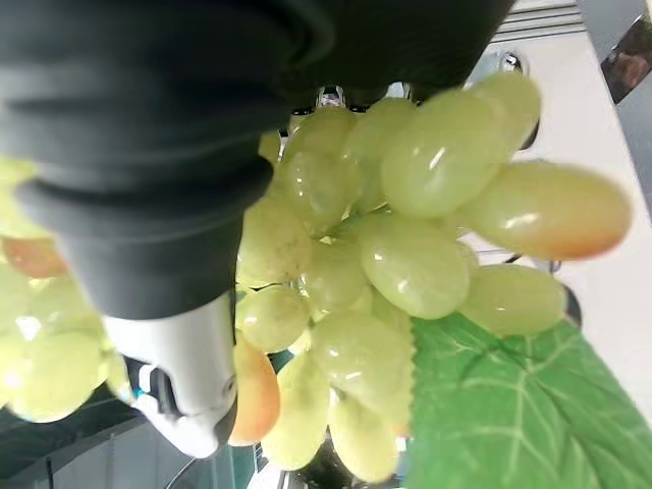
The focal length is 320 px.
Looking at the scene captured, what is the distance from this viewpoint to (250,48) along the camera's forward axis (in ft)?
0.16

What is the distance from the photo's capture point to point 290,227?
89 mm

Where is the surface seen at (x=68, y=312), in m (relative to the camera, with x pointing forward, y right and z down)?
(0.100, -0.075, 0.016)

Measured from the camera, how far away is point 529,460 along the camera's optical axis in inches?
2.82

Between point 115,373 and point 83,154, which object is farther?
point 115,373

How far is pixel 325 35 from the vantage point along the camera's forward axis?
2.54 inches

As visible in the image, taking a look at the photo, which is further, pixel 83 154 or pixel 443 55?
pixel 443 55

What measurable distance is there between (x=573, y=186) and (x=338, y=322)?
0.07 m

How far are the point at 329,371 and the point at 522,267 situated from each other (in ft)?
0.22

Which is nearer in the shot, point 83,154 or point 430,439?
point 83,154

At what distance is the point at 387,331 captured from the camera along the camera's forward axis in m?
0.10

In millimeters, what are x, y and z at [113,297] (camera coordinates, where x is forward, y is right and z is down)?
(60, -37, 7)

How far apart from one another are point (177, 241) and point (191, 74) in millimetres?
26

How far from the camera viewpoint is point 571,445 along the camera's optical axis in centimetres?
7.2

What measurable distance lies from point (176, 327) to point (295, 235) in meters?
0.04

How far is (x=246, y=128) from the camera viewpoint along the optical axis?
2.04 inches

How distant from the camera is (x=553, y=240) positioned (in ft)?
0.25
